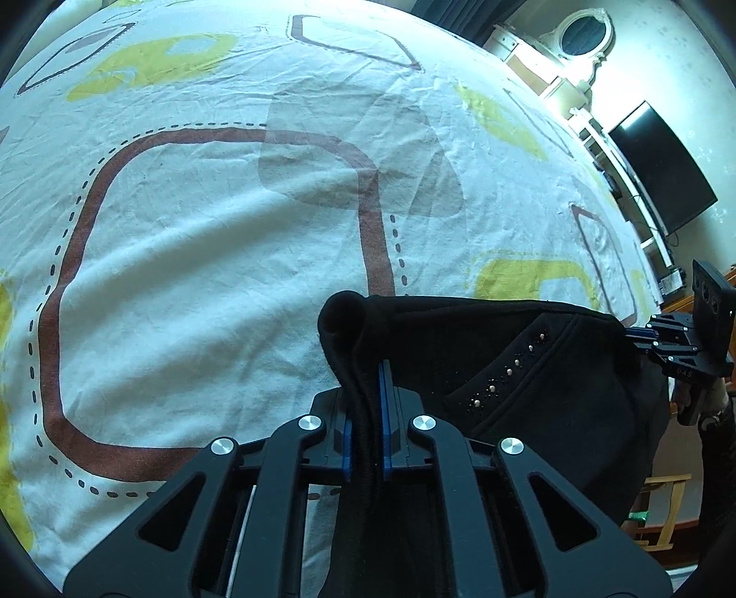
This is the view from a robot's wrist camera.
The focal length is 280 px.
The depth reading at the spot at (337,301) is 106 mm.
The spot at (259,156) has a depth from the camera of 165 mm.
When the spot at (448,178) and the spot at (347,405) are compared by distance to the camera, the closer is the spot at (347,405).
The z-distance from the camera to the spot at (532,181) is 321 mm.
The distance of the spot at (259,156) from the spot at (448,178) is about 160 mm.
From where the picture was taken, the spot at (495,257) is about 212 mm away.
